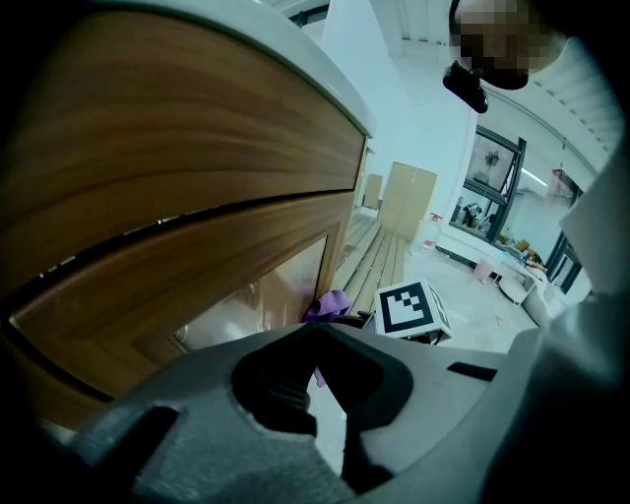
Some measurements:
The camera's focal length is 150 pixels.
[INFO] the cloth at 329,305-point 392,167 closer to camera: the cloth at 329,305
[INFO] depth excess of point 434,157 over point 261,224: 54.1 in
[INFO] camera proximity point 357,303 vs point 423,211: point 357,303
